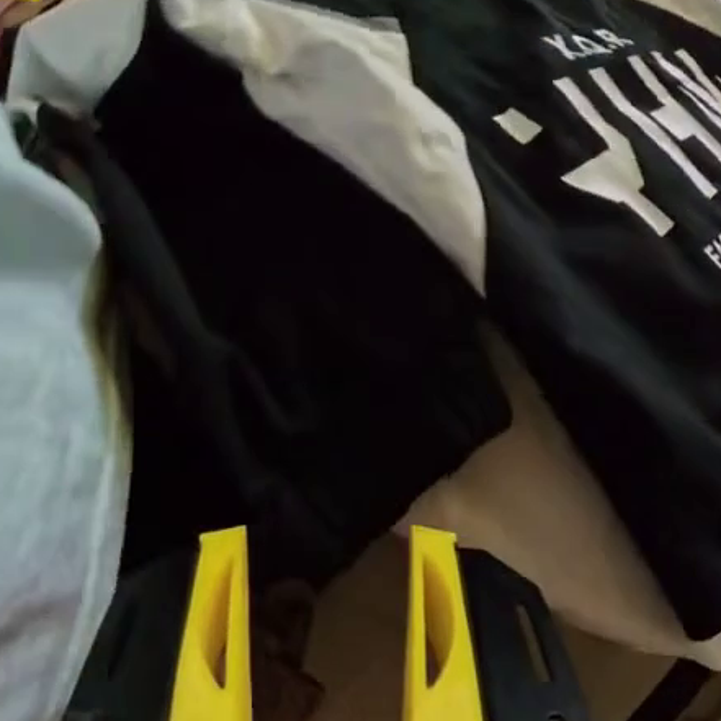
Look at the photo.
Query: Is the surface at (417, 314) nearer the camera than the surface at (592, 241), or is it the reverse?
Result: surface at (417, 314)
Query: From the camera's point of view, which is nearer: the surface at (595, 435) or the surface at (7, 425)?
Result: surface at (7, 425)
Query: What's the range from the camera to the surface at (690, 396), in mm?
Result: 192
